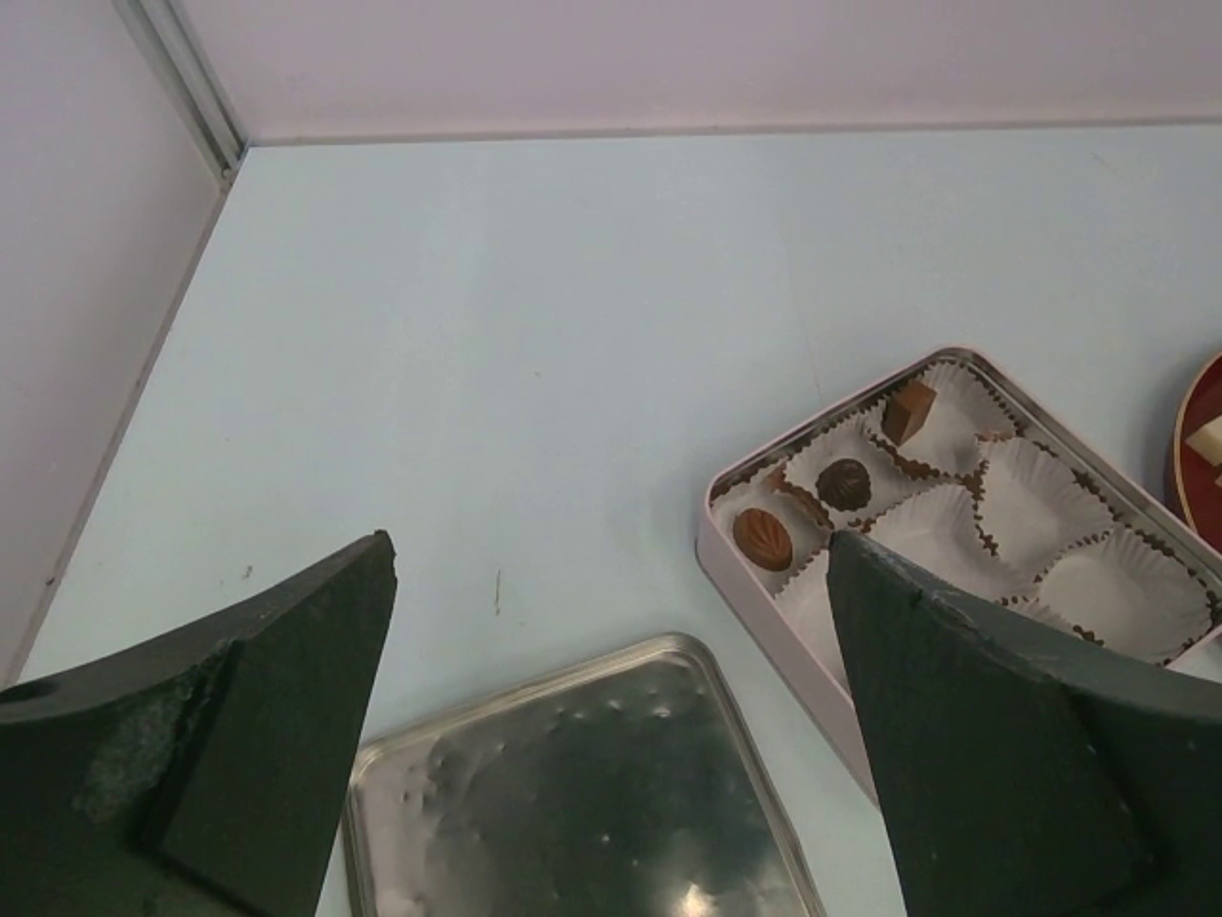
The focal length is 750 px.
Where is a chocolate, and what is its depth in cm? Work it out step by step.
Position in the image: (842, 486)
Edges: (816, 485), (869, 485)
Size in pixels = 869 - 816 = 53 px
True size ≈ 2.8 cm
Distance = focal length × true size / size in pixels = 750 × 2.8 / 53 = 39.6 cm
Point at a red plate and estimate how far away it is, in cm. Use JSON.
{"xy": [1194, 491], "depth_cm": 40.1}
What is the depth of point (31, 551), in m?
0.425
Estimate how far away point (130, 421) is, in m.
0.458
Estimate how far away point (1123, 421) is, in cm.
43.3
